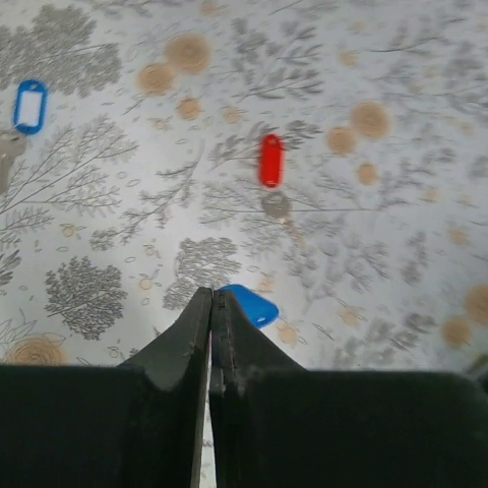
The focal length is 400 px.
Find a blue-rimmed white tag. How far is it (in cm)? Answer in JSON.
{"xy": [27, 107], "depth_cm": 31.5}
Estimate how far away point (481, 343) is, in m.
0.358
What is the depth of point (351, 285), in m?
0.343
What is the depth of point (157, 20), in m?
0.354
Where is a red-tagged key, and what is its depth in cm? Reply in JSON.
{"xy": [270, 162], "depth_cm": 34.2}
